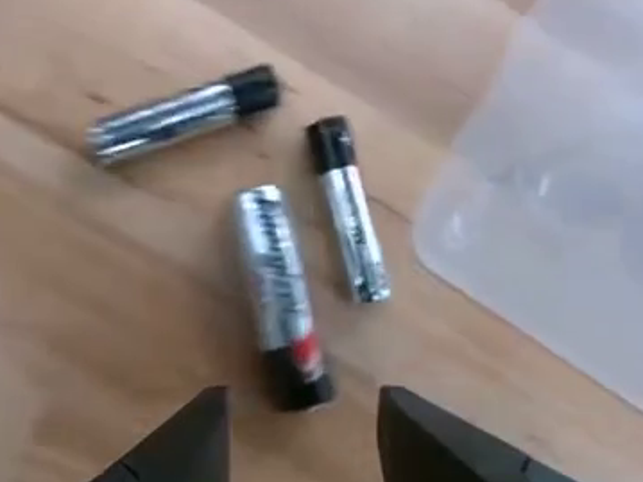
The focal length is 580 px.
Query: can u tell if the Duracell battery seen at [221, 103] is left or right of gripper
Result: left
Query: Along the gripper frame's vertical axis, how far is the Duracell battery seen at [221, 103] from where the gripper points?
Result: 5.4 centimetres up
Query: In the approach direction, what's the distance between the fingertips and the small battery seen at [301, 384]?
Result: 2.2 centimetres
Query: how far till the fingertips are even with the Duracell battery seen at [221, 103]
Result: 4.4 centimetres
